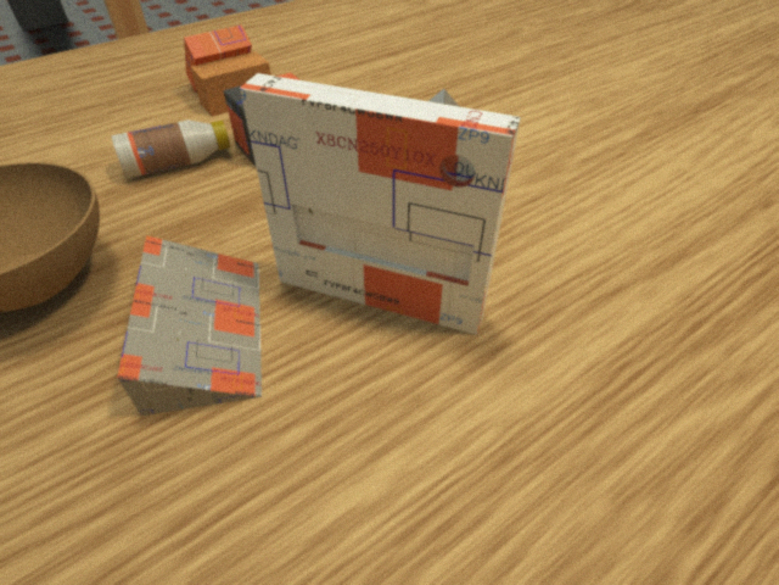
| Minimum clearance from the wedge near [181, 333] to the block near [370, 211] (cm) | 1.8 |
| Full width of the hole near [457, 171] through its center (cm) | 2.2 |
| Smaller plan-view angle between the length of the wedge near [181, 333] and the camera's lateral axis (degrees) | 79 |
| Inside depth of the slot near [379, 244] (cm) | 0.6 |
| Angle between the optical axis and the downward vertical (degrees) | 44 |
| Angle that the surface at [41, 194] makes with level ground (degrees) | 64 |
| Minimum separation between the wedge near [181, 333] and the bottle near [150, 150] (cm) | 15.3 |
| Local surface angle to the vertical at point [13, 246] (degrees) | 48 |
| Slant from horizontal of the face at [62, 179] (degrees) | 77 |
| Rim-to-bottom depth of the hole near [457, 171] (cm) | 0.8 |
